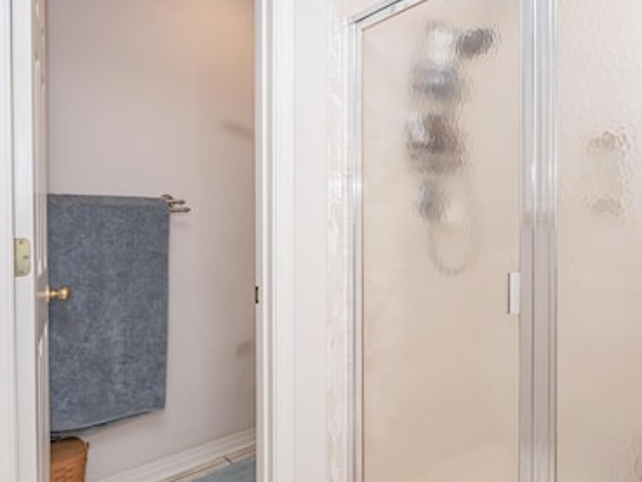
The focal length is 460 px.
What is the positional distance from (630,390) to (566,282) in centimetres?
28

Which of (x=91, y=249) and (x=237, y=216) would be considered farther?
(x=237, y=216)

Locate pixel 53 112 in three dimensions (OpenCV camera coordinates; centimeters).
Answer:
(-107, -53, 218)

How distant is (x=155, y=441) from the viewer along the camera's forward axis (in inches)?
93.8

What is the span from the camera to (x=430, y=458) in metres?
1.42

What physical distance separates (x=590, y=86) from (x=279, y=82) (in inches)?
37.7

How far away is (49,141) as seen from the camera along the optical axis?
85.3 inches

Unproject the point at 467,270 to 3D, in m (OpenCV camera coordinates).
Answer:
(0.45, 0.09, 1.30)

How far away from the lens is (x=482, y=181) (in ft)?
4.09

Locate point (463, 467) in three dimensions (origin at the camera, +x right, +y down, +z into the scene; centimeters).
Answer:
(44, 69, 132)

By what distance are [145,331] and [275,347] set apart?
961 mm

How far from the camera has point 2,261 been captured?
49.2 inches

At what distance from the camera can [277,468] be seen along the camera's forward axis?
155 centimetres

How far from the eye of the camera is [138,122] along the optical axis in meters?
2.35

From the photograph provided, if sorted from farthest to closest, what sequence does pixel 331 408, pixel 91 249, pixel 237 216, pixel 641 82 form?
pixel 237 216 > pixel 91 249 > pixel 331 408 > pixel 641 82

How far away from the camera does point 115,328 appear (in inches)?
86.9

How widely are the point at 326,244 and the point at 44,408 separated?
3.27 ft

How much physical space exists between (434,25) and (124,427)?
218cm

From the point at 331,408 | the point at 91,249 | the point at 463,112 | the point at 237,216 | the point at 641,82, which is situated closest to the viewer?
the point at 641,82

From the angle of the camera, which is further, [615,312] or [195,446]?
[195,446]

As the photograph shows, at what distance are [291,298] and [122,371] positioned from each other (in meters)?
1.05

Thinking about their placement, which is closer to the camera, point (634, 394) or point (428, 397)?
point (634, 394)

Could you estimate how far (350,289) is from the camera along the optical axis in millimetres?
1721
